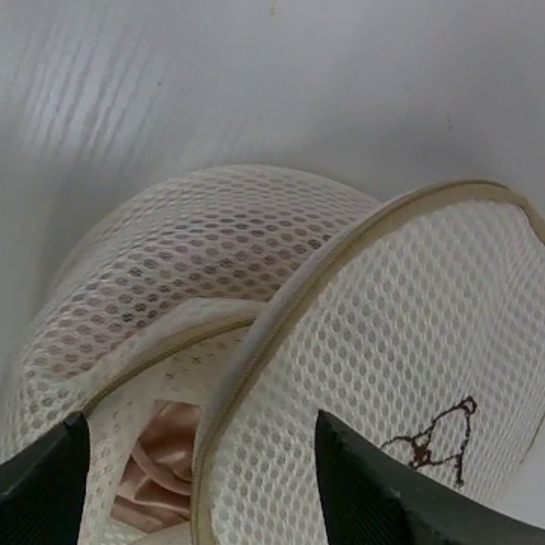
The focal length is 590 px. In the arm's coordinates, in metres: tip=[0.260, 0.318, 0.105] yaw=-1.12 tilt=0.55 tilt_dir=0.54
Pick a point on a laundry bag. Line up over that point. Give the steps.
Laundry bag: at (245, 301)
Going straight down, the gripper lands at: (203, 392)
Gap right in the picture: about 0.012 m
Gap up in the picture: about 0.022 m
Picture right, in the arm's axes = (cos(yaw), sin(yaw)) = (cos(-1.12), sin(-1.12)) = (0.436, -0.900)
Picture up, in the arm's axes = (-sin(yaw), cos(yaw)) = (0.900, 0.436)
Move = gap right * picture right + gap up * picture up = 0.012 * (0.436, -0.900) + 0.022 * (0.900, 0.436) = (0.025, -0.001) m
New position = tip + move = (0.260, 0.318) + (0.025, -0.001) = (0.285, 0.317) m
Length of the move = sqrt(0.025^2 + (-0.001)^2) = 0.025 m
Lined up before the move (within 0.02 m)? 0.025 >= 0.02, so no
